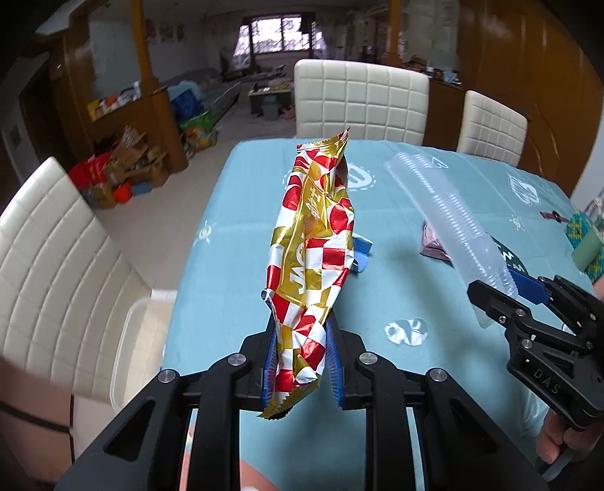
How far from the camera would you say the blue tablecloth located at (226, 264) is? 11.1 inches or so.
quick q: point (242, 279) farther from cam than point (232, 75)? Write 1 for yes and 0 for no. 0
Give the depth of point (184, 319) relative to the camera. That's 9.3 inches.
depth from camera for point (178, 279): Roughly 46.4 inches from the viewpoint.
